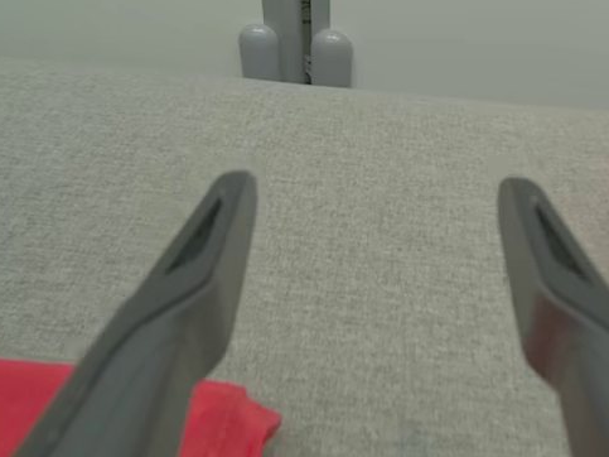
Operator: Depth-wise, the surface at (x=226, y=111) or the surface at (x=539, y=67): which comes first? Reply in plain English.
Robot: The surface at (x=226, y=111), I think.
Operator: Depth-wise, the surface at (x=523, y=49) or the surface at (x=424, y=344): which comes first? Reply in plain English.
Robot: The surface at (x=424, y=344), I think.
Operator: Depth-wise, the surface at (x=590, y=393) or the surface at (x=478, y=318): which comes first? Reply in plain English.
Robot: The surface at (x=590, y=393), I think.
